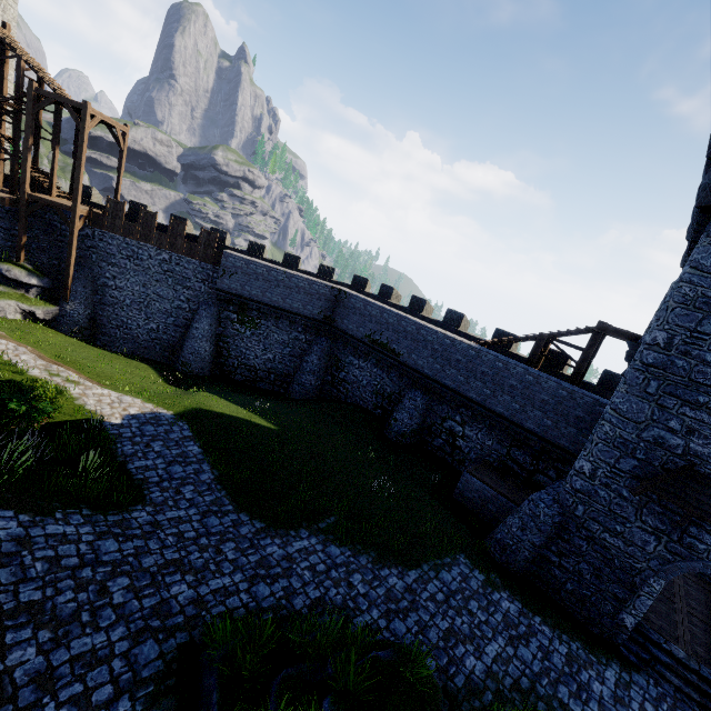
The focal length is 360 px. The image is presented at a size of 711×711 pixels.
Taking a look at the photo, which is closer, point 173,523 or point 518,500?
point 173,523

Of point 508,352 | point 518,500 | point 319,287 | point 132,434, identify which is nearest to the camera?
point 132,434

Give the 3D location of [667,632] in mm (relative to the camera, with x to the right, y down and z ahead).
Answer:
(10813, 9618, 12336)

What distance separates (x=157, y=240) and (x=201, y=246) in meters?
2.89

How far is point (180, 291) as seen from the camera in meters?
24.7

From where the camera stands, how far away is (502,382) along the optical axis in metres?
17.5

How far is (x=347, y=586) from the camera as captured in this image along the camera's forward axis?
1043 centimetres

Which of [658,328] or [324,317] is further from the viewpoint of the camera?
[324,317]

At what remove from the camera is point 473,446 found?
62.0 ft

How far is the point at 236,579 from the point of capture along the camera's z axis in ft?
30.6

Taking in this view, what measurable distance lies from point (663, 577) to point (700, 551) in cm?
136

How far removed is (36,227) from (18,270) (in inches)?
120

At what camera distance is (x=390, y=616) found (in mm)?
10047

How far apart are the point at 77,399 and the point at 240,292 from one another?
475 inches

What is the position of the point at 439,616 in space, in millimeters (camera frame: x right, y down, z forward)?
(2488, 7729, 10547)

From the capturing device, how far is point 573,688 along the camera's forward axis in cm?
984

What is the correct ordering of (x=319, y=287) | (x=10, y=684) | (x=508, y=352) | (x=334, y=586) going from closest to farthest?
(x=10, y=684) < (x=334, y=586) < (x=508, y=352) < (x=319, y=287)

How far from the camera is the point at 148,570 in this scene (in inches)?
339

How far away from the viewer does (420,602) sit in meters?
10.8

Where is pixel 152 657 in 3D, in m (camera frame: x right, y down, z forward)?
(-4.03, 6.00, 7.07)

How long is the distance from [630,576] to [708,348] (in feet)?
25.4

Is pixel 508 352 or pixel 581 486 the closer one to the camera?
pixel 581 486

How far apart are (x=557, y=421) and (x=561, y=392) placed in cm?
132
